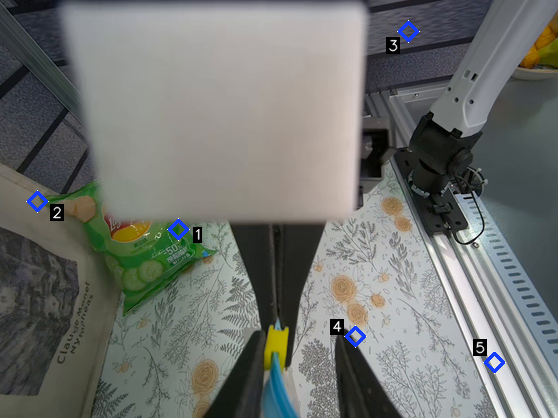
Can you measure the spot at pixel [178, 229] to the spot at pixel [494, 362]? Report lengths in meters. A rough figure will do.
Roughly 0.49 meters
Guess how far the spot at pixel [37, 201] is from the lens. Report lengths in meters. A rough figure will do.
Roughly 0.37 meters
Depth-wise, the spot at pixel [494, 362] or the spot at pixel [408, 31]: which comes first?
The spot at pixel [494, 362]
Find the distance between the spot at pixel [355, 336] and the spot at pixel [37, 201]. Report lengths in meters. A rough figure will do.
Roughly 0.50 meters
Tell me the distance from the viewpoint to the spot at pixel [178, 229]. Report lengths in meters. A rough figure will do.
Roughly 0.41 meters
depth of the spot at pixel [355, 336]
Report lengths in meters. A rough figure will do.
Roughly 0.34 meters
